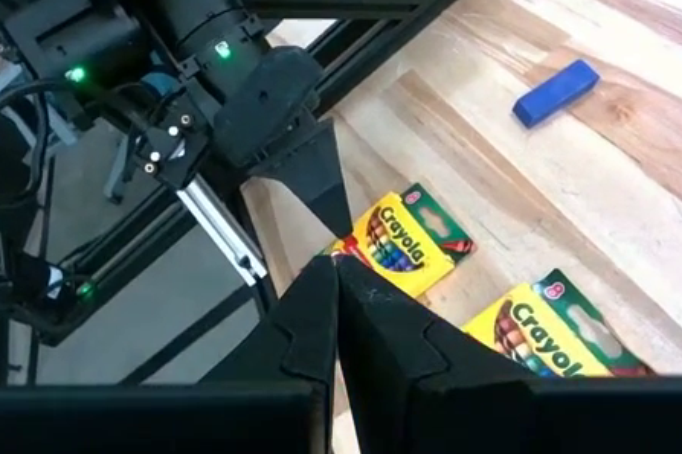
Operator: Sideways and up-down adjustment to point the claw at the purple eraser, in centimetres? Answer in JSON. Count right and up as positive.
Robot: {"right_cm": 16.3, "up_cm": 1.7}
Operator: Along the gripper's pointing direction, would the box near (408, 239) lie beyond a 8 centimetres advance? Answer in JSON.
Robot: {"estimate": true}
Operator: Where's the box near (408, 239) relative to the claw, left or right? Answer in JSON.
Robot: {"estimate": "right"}
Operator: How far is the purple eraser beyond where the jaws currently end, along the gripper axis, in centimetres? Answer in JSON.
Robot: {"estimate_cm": 21.8}
